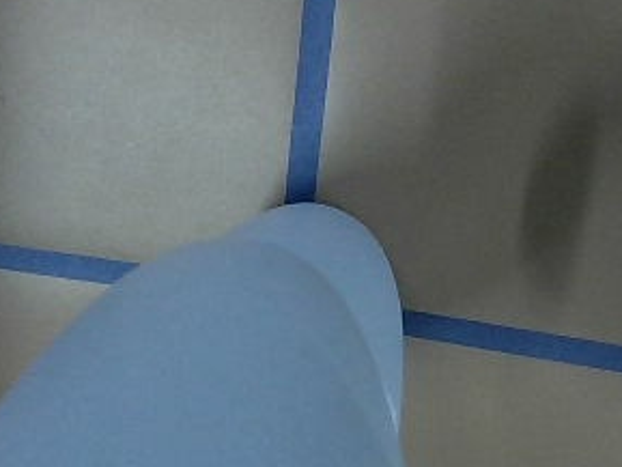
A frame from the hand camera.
Distance of the surface at column 108, row 199 relative to the surface at column 410, row 280?
Answer: ~107 mm.
Distance of the surface at column 138, row 85 relative to the surface at column 541, row 59?
Answer: ~129 mm.
Distance of the surface at column 390, row 446 relative to the surface at column 313, row 315?
Answer: ~28 mm.
Which of the surface at column 313, row 315 and the surface at column 554, row 76 is at the greater distance from the camera?
Answer: The surface at column 554, row 76.
Relative to the camera, is the surface at column 541, row 59 farther off than the surface at column 390, row 446?
Answer: Yes.
How far back from the lens is the surface at column 138, row 85?
Answer: ~328 mm.
